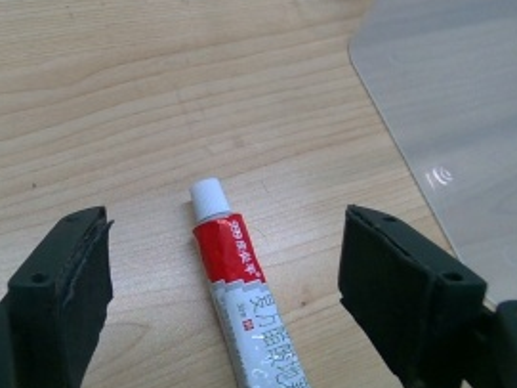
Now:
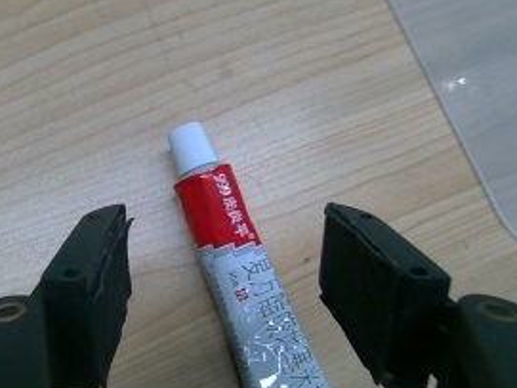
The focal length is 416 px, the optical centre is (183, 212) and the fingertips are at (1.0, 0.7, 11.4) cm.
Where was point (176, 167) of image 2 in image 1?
[195, 215]
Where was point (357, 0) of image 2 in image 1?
[346, 95]
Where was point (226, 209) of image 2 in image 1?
[237, 250]
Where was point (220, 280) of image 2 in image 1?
[229, 311]
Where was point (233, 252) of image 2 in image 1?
[242, 287]
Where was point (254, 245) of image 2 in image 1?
[260, 283]
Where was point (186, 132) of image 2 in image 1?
[205, 186]
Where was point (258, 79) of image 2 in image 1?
[265, 150]
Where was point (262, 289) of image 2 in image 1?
[266, 321]
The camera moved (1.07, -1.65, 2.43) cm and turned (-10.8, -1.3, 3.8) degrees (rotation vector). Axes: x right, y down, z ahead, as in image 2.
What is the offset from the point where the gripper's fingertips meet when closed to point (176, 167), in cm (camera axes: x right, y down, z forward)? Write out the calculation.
In image 1: (195, 215)
Lens distortion: small
Without the rotation = (195, 215) rotated by (10.8, 1.3, -3.8) degrees = (202, 135)
Shift in y = 135 − 167 = -32 px
Pixels from centre = 135 − 212 = -77 px
Depth = (focal length × move down − pixels from centre × move ahead) ÷ shift = (416 × (-1.65) − (-77) × 2.43) ÷ (-32) = (-686.4 − (-187.11)) ÷ (-32) = -499.29 ÷ (-32) = 15.6 cm
Right of the camera = (x − centre x) × depth ÷ focal length = (176 − 183) × 15.6 ÷ 416 = -0.3 cm
Down from the camera = (y − centre y) × depth ÷ focal length = (167 − 212) × 15.6 ÷ 416 = -1.7 cm
From the fingertips = (right, down, depth) − fingertips = (-0.3, -1.7, 15.6) − (1.0, 0.7, 11.4) = (-1.3, -2.4, 4.2) cm
Would the fingertips close on that exact spot? no
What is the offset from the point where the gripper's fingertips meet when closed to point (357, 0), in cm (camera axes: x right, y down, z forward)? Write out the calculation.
In image 1: (346, 95)
Lens distortion: small
Without the rotation = (346, 95) rotated by (10.8, 1.3, -3.8) degrees = (359, -9)
Shift in y = -9 − 0 = -9 px, too small to triangulate
Depth ≈ 18.1 cm
Right of the camera = (x − centre x) × depth ÷ focal length = (357 − 183) × 18.1 ÷ 416 = 7.6 cm
Down from the camera = (y − centre y) × depth ÷ focal length = (0 − 212) × 18.1 ÷ 416 = -9.2 cm
From the fingertips = (right, down, depth) − fingertips = (7.6, -9.2, 18.1) − (1.0, 0.7, 11.4) = (6.6, -9.9, 6.7) cm
Would the fingertips close on that exact spot? no
